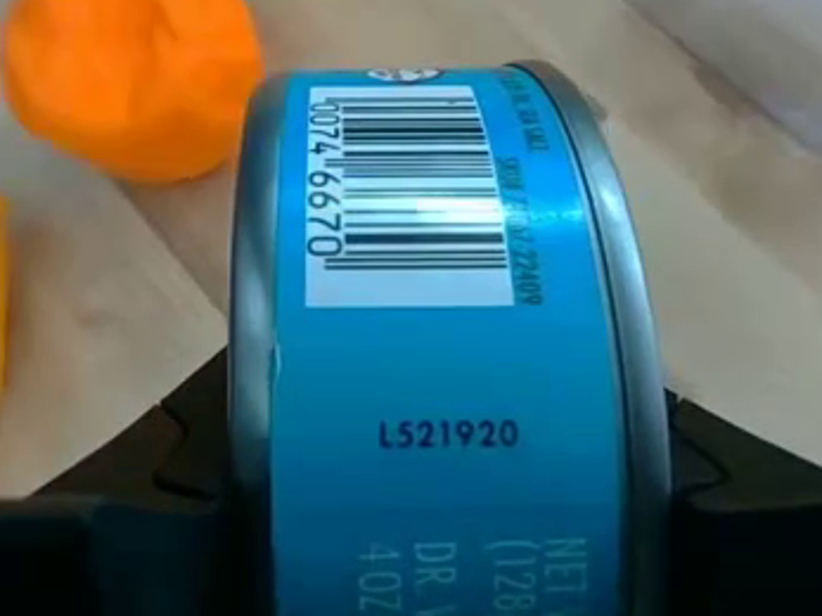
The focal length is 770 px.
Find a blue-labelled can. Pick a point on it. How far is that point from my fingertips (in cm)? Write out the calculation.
Where the fingertips would meet: pixel (409, 345), depth ≈ 10.9 cm
Blue-labelled can: pixel (448, 363), depth ≈ 5.9 cm
Ahead = object depth − fingertip depth = 5.9 − 10.9 = -5.0 cm
Right of the fingertips ≈ -0.2 cm
Down from the fingertips ≈ -0.7 cm
Total distance = √(ahead² + right² + down²) = √((-5.0)² + (-0.2)² + (-0.7)²) = 5.1 cm
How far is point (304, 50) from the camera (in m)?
0.258
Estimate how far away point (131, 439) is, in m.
0.068
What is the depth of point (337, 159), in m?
0.070
